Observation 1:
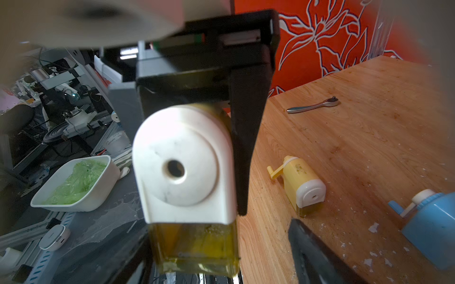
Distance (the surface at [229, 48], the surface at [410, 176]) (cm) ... 42.9
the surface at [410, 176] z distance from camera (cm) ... 29.8
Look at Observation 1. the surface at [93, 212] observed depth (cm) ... 46.8
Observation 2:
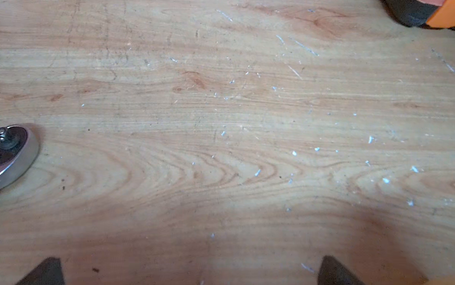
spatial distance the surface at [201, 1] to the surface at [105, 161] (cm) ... 20.8
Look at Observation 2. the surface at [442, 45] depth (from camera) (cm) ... 30.2
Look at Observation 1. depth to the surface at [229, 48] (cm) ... 7.2
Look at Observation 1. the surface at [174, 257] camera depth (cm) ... 7.9
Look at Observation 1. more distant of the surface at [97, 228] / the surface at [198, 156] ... surface at [97, 228]
